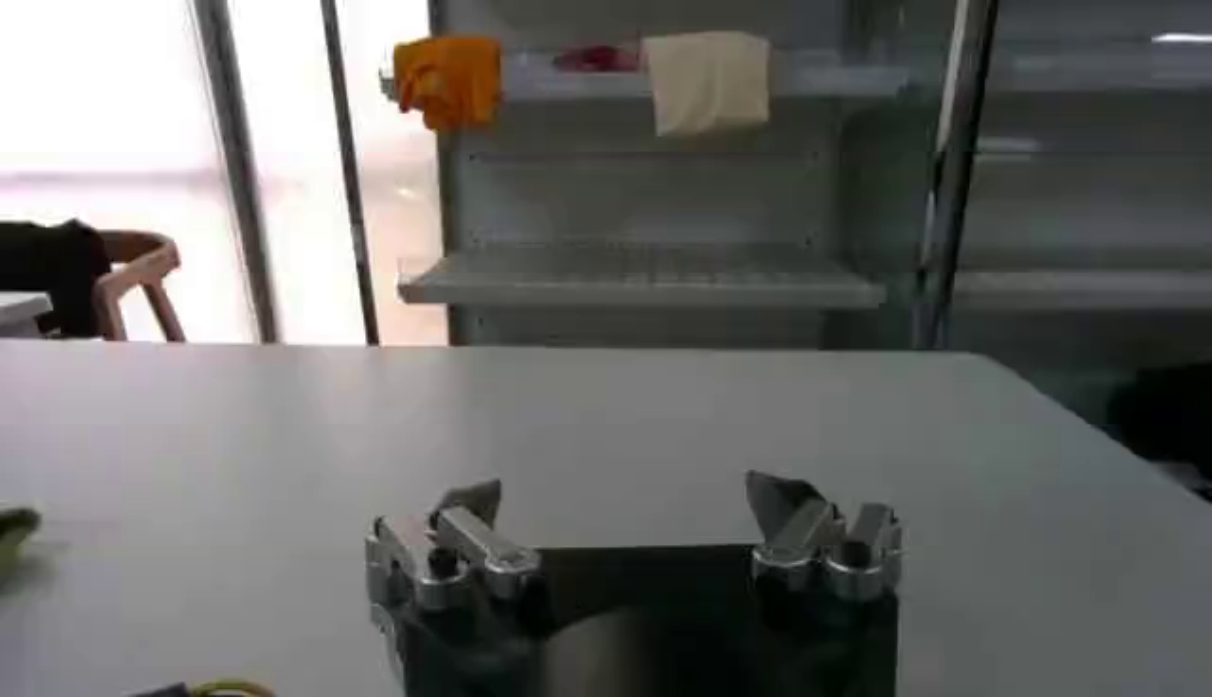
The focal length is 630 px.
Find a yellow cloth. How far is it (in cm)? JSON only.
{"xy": [447, 67], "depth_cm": 105.2}
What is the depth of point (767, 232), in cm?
147.2
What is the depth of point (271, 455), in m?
0.428
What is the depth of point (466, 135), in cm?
145.3
